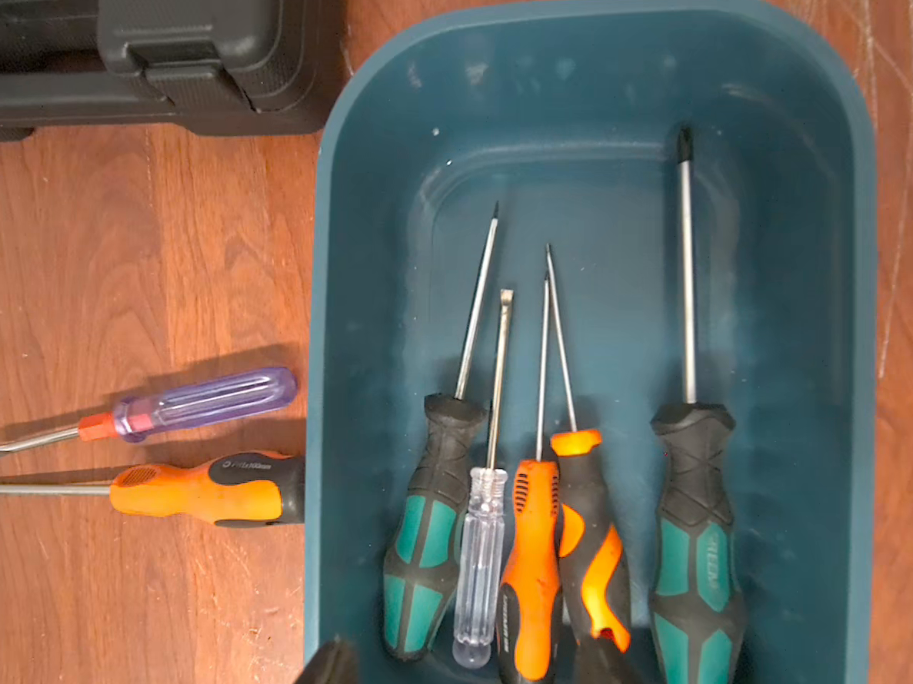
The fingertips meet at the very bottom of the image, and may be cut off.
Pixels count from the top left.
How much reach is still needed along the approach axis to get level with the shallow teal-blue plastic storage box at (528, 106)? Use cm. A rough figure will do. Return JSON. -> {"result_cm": 16}
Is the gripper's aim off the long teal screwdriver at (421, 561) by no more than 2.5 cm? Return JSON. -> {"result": false}
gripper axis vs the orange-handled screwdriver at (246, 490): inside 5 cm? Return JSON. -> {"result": false}
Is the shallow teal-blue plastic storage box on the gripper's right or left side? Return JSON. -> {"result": "right"}
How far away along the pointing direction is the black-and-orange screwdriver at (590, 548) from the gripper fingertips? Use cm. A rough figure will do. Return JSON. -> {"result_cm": 9}
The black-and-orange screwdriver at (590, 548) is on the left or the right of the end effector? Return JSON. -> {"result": "right"}
